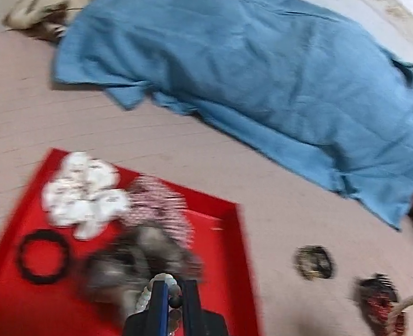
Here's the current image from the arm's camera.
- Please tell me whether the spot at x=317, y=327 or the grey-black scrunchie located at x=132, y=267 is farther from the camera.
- The spot at x=317, y=327.
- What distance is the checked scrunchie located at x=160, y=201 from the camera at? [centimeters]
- 29.5 cm.
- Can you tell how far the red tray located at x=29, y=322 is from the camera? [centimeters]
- 16.2 cm.
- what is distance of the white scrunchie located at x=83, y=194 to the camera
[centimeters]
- 25.9 cm.
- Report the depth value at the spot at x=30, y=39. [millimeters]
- 563 mm.
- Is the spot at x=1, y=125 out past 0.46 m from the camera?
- No.
